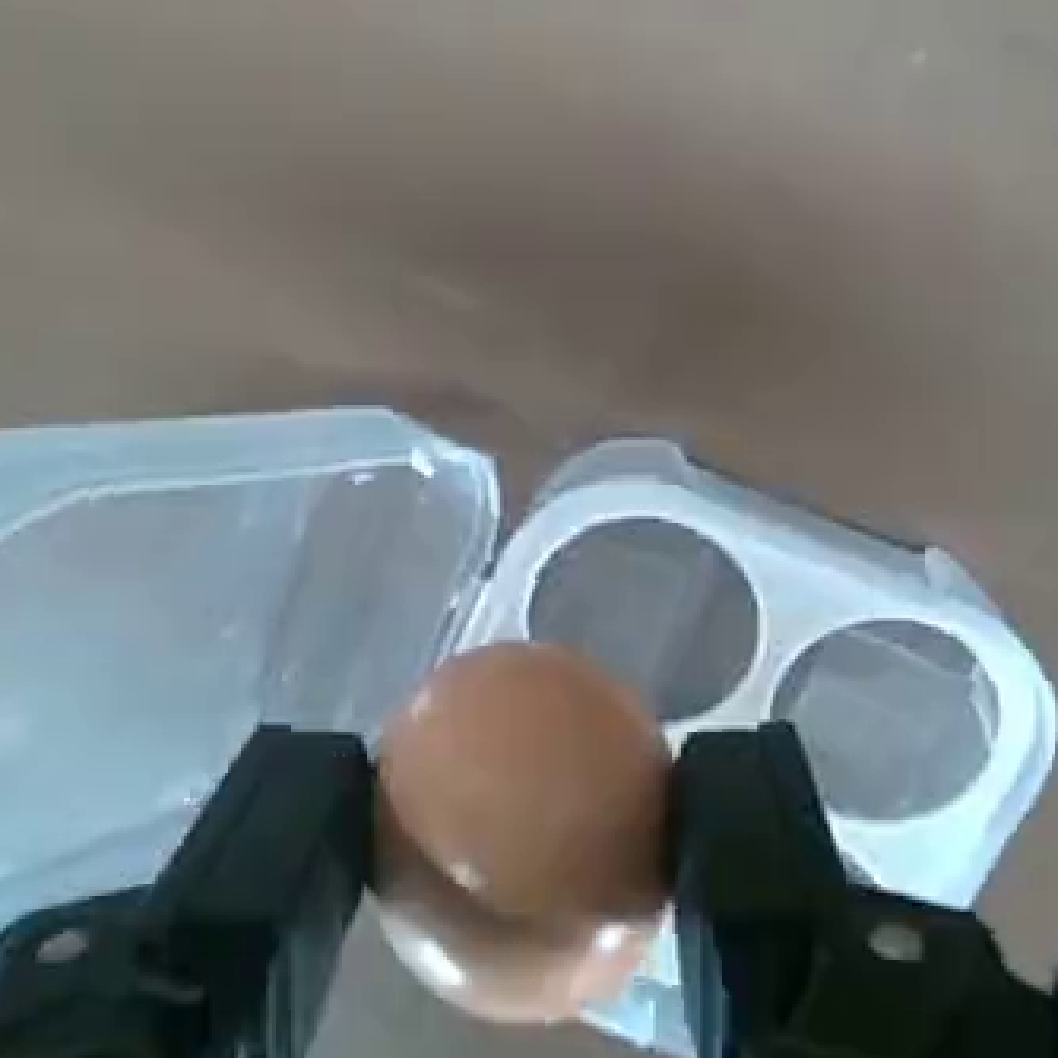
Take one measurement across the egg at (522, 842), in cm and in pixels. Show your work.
Real size ≈ 4.1 cm
Edges: (522, 644), (522, 1024)
Size in the image = 1024 − 644 = 380 px
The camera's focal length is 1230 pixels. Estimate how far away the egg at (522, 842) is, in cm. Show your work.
Distance = focal length × real size / size in the image = 1230 × 4.1 / 380 = 13.3 cm
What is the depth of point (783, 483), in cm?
23.9
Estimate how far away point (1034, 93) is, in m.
0.218
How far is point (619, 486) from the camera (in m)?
0.209
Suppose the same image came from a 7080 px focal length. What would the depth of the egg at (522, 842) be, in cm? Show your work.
Distance = focal length × real size / size in the image = 7080 × 4.1 / 380 = 76.4 cm
